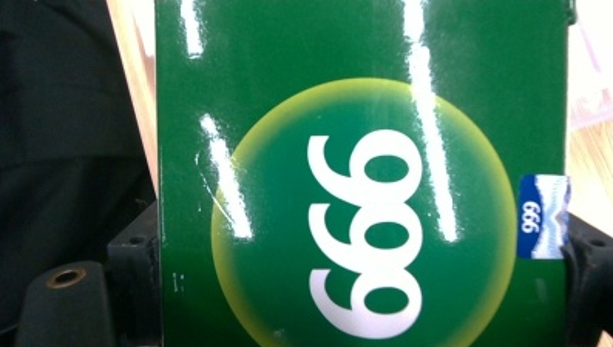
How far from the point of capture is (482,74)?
0.061m

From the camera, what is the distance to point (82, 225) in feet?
0.913

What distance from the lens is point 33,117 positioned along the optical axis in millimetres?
252

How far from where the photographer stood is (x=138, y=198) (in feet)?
1.060

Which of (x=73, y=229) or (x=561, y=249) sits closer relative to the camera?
(x=561, y=249)

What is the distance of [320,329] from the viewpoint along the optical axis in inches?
2.54

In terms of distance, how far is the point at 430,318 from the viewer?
0.064 meters

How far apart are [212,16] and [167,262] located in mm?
48

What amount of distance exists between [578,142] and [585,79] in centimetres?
6.9

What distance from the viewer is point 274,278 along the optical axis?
6.4 cm

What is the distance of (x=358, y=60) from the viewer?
6.1cm

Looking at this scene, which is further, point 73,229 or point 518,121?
point 73,229

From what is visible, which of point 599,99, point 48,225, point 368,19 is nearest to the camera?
point 368,19

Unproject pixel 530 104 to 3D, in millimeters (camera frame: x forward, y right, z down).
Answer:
(62, 42, -13)

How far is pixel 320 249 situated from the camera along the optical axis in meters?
0.064

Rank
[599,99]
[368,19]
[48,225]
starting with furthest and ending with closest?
[599,99]
[48,225]
[368,19]

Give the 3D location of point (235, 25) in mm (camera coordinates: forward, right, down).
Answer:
(62, -13, -27)

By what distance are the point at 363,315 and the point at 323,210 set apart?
0.022 metres

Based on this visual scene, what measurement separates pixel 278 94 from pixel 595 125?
0.395m

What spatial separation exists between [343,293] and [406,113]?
0.119 ft

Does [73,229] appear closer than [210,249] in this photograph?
No

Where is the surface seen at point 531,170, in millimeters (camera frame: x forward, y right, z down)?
(63, 43, -1)
